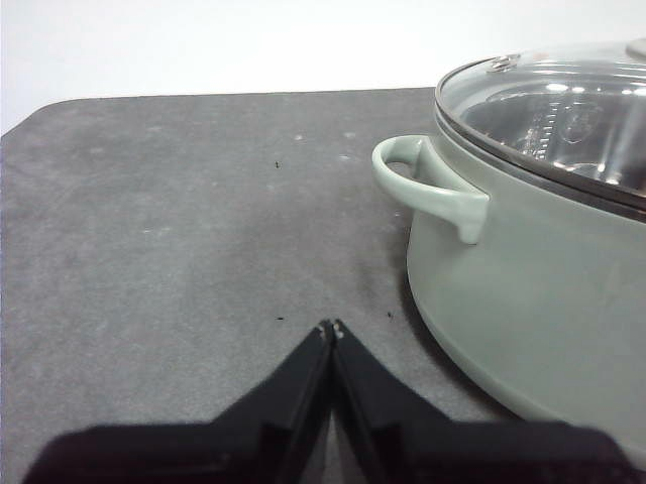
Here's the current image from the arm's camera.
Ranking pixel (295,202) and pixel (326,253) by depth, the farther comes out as pixel (295,202).
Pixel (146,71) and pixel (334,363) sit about 71.8 centimetres from each other.
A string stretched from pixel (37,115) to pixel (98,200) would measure 31.5 centimetres.
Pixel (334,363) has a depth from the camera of 10.8 centimetres.
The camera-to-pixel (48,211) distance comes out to 42.7 centimetres.
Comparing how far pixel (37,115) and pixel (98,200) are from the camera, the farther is pixel (37,115).
